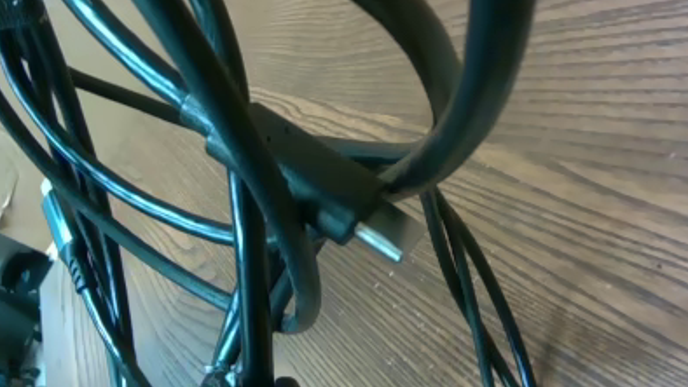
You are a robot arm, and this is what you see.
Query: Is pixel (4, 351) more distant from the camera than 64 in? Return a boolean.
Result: True
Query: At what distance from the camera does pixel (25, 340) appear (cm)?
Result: Depth: 308.1 cm.
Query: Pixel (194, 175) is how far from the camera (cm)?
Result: Approximately 59.0 cm.
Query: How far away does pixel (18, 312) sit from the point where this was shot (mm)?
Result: I'd estimate 3131 mm.
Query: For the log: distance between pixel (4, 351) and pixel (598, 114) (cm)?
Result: Approximately 352.4 cm.
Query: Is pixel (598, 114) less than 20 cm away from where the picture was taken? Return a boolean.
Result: False
